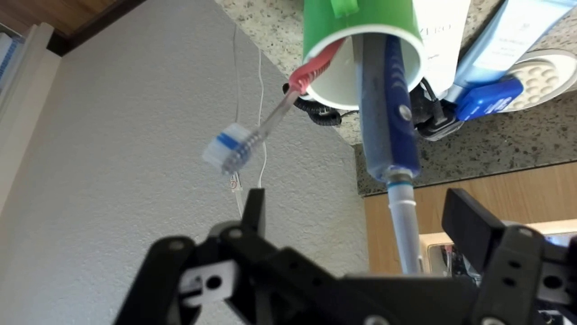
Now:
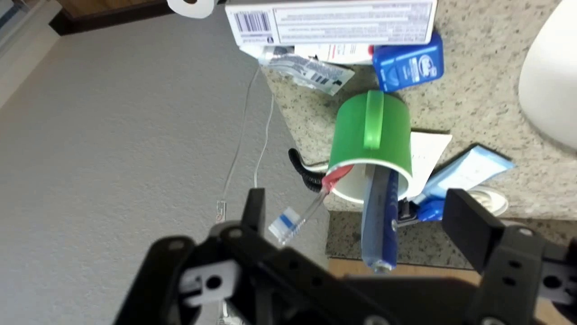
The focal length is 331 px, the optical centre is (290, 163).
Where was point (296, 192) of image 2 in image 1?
[312, 137]
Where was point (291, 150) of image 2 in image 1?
[285, 87]
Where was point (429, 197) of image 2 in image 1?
[466, 87]
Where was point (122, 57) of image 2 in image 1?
[117, 56]
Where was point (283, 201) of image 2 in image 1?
[301, 151]
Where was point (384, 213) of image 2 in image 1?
[386, 99]
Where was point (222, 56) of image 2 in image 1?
[206, 19]
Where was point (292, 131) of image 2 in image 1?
[266, 52]
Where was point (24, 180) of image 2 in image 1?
[61, 200]
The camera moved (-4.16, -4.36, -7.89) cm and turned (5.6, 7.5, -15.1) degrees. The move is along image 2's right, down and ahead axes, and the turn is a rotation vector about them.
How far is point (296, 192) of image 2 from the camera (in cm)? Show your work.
Same point in image 1: (312, 137)
Lens distortion: small
Corrected for the turn = (312, 137) rotated by (-5.6, -7.5, 15.1) degrees = (271, 170)
Parallax in x = 271 − 296 = -25 px
Pixels from centre = 271 − 290 = -19 px
Depth = (focal length × move right − pixels from centre × move ahead) ÷ parallax = (331 × (-4.16) − (-19) × (-7.89)) ÷ (-25) = (-1376.96 − 149.91) ÷ (-25) = -1526.87 ÷ (-25) = 61.1 cm
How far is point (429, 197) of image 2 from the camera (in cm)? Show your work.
Same point in image 1: (466, 87)
Lens distortion: small
Corrected for the turn = (466, 87) rotated by (-5.6, -7.5, 15.1) degrees = (421, 163)
Parallax in y = 163 − 197 = -34 px
Pixels from centre = 163 − 163 = 0 px
Depth = (focal length × move down − pixels from centre × move ahead) ÷ parallax = (331 × (-4.36) − 0 × (-7.89)) ÷ (-34) = (-1443.16 − 0) ÷ (-34) = -1443.16 ÷ (-34) = 42.4 cm
